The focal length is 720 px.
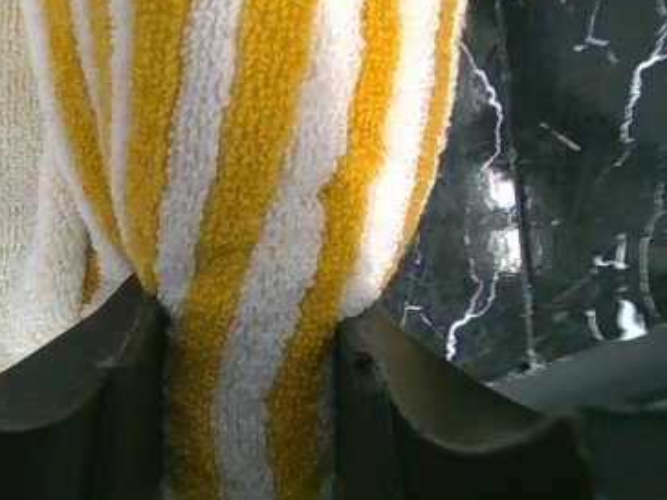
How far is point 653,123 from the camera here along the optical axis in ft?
0.681

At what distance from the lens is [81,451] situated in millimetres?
67

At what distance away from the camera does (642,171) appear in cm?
21.1

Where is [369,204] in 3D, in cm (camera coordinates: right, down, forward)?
(0.5, -0.7, 10.9)

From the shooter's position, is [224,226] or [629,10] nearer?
[224,226]

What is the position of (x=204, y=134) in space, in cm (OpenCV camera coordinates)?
(-1.8, -1.6, 9.7)

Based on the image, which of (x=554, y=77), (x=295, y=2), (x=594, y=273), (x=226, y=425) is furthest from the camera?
(x=594, y=273)

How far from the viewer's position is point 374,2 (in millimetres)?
96

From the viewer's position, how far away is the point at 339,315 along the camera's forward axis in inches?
4.57

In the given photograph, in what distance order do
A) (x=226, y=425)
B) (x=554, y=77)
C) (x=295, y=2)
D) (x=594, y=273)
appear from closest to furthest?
1. (x=295, y=2)
2. (x=226, y=425)
3. (x=554, y=77)
4. (x=594, y=273)

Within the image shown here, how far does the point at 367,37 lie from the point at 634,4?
0.128 meters

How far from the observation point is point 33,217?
0.142 m

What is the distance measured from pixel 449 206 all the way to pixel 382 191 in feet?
0.294

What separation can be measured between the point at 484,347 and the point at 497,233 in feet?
0.112

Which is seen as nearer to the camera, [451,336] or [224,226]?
[224,226]

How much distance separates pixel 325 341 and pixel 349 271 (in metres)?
0.012

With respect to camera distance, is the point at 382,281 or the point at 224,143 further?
the point at 382,281

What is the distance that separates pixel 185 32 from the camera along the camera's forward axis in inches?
3.57

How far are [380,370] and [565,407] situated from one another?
155 millimetres

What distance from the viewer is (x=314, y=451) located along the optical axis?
12.2 centimetres

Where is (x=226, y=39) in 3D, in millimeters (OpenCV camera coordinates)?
(-14, -28, 91)

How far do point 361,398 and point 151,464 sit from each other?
38mm

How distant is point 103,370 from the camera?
8.6 centimetres
